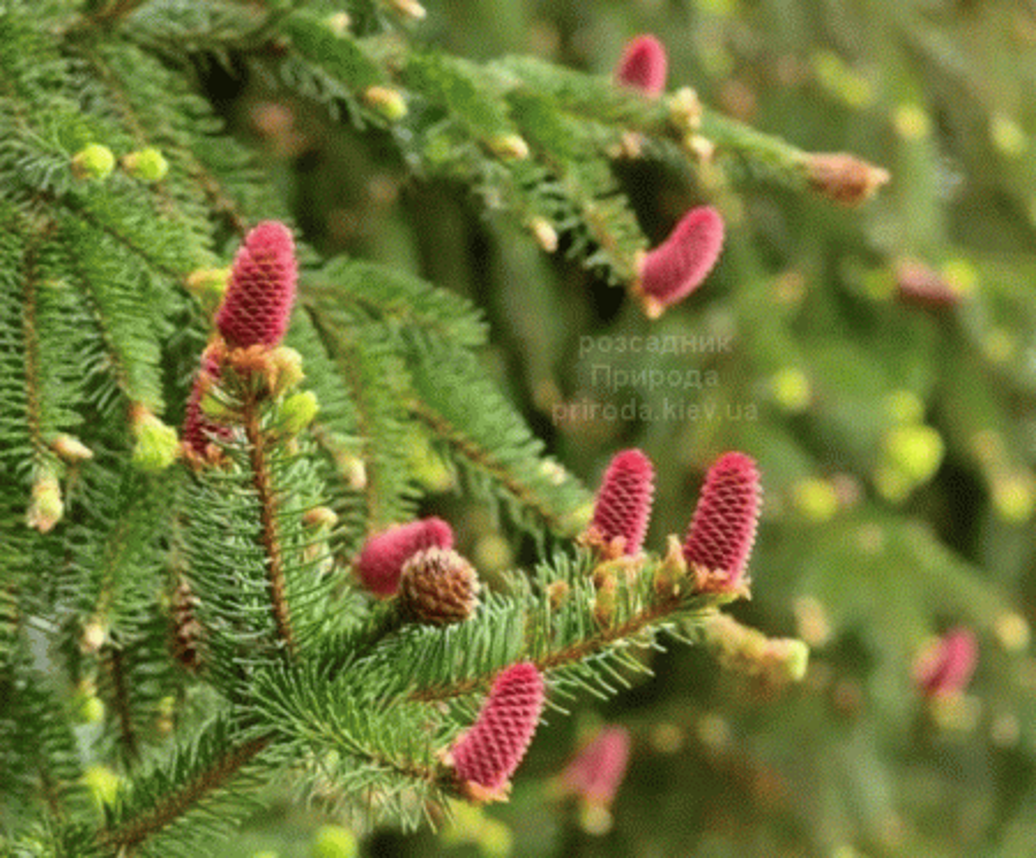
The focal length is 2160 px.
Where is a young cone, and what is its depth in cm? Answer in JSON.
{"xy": [498, 734], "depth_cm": 58.0}
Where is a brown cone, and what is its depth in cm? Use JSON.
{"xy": [438, 587], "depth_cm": 60.9}
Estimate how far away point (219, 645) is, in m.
0.634
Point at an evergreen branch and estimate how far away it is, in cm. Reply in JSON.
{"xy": [268, 523], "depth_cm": 59.7}
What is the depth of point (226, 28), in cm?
84.6
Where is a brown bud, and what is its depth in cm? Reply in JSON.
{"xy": [843, 178], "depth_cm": 87.2}
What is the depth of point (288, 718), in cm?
60.9
